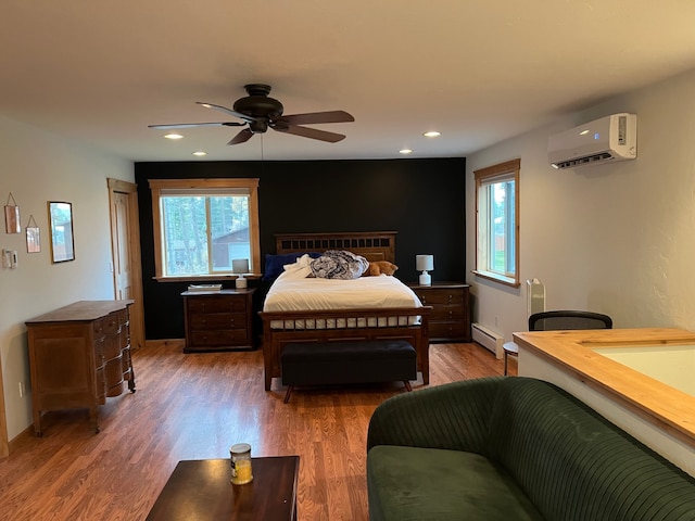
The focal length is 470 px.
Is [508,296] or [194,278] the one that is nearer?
[508,296]

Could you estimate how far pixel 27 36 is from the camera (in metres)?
1.97

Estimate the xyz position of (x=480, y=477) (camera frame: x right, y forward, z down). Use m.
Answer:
(0.58, 2.04, 0.94)

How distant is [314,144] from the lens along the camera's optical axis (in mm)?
4969

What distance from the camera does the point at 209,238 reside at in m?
6.22

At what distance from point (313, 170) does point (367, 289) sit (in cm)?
230

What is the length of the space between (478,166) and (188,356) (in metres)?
4.19

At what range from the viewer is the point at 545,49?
2229 millimetres

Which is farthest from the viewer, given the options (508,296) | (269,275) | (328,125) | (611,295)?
(269,275)

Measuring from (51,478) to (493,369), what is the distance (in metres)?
3.84

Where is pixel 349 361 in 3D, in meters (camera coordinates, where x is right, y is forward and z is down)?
(0.01, 4.01, 0.87)

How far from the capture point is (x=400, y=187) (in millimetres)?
6266

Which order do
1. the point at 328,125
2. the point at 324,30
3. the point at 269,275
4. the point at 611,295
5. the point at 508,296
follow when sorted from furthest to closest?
1. the point at 269,275
2. the point at 508,296
3. the point at 328,125
4. the point at 611,295
5. the point at 324,30

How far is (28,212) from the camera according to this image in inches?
141

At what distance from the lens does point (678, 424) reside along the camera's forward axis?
1466 mm

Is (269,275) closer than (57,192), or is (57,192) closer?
(57,192)

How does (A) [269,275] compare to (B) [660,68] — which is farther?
(A) [269,275]

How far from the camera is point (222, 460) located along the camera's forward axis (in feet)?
7.21

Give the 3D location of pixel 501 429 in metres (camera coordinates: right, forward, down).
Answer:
(0.72, 2.18, 0.79)

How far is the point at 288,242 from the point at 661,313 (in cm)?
433

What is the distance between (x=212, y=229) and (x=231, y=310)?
3.99 ft

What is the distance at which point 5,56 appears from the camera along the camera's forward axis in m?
2.21

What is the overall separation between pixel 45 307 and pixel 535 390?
3.64 meters
